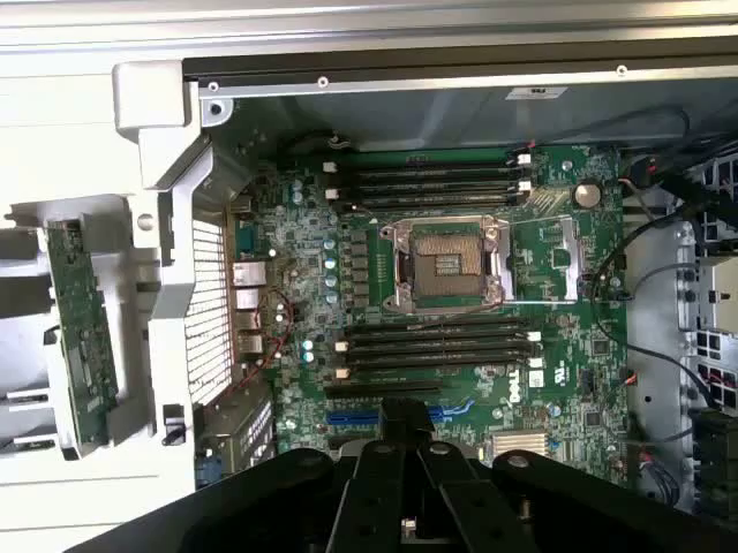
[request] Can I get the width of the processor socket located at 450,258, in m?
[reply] Best guess: 0.086 metres.
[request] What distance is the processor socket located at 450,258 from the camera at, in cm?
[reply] That's 35.7 centimetres.
